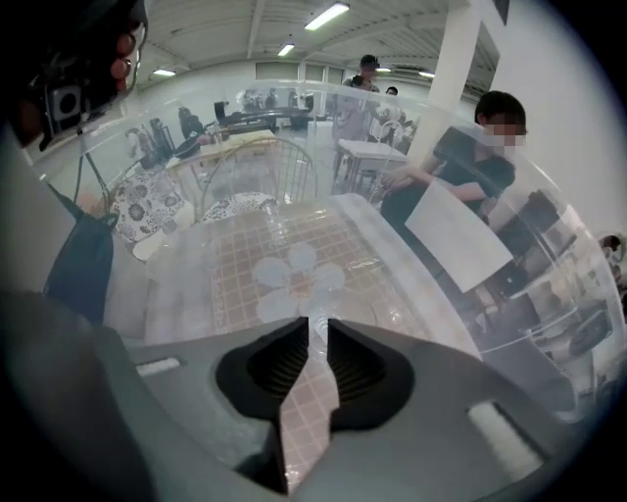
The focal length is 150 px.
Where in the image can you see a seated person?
(460,166)

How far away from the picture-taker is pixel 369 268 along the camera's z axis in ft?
1.015

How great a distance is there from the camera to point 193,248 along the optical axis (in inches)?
11.64

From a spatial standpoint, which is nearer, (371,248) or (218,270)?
(218,270)

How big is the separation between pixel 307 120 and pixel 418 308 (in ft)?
1.426

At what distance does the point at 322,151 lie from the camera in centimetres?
30.4

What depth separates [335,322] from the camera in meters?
0.099

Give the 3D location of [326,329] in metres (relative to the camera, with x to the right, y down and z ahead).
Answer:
(0.015, 0.140, 0.230)

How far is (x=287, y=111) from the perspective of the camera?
206 millimetres

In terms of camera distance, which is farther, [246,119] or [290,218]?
[290,218]

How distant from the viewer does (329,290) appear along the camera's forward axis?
273 millimetres

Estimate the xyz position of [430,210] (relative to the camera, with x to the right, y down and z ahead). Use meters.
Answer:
(0.174, -0.056, 0.193)

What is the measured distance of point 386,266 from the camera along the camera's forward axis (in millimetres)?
316

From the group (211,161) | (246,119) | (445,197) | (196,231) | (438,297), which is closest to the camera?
(445,197)

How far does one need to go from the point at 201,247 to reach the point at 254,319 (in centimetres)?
22.0

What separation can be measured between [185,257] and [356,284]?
1.277ft

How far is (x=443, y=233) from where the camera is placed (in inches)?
7.17

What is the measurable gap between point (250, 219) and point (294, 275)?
0.200m
